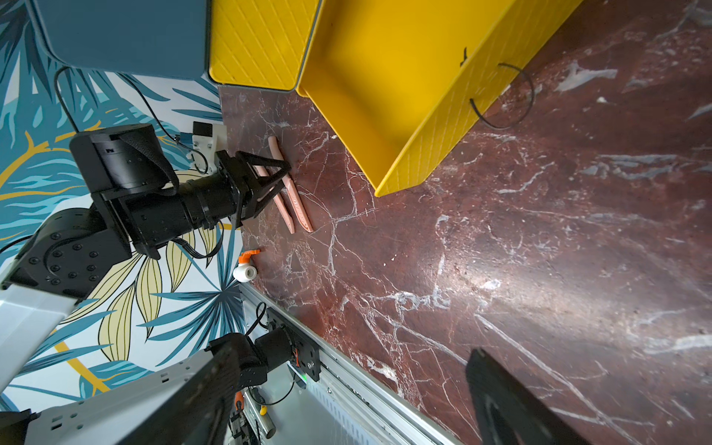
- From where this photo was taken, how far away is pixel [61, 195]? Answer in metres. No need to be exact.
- Approximately 0.50 metres.
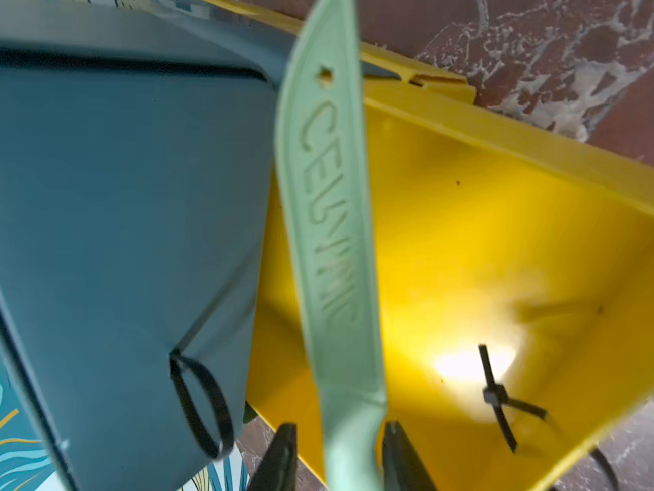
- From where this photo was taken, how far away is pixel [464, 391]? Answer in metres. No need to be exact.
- Approximately 0.18 metres.
